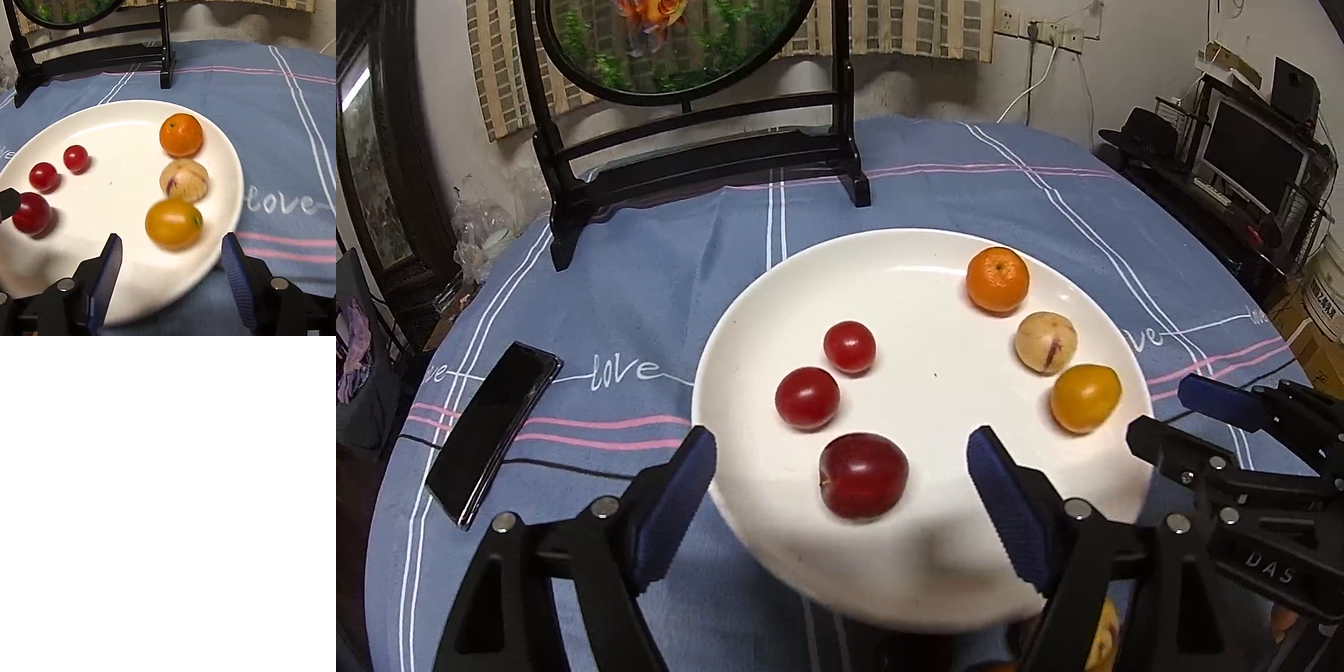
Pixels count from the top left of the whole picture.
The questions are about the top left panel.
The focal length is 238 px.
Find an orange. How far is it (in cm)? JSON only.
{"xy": [180, 134], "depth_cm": 22.2}
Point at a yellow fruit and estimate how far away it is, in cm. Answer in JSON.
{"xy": [174, 223], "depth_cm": 15.7}
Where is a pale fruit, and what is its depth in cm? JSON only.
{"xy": [183, 180], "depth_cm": 18.8}
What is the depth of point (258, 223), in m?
0.19
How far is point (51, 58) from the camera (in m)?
1.10
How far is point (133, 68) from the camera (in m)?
0.47
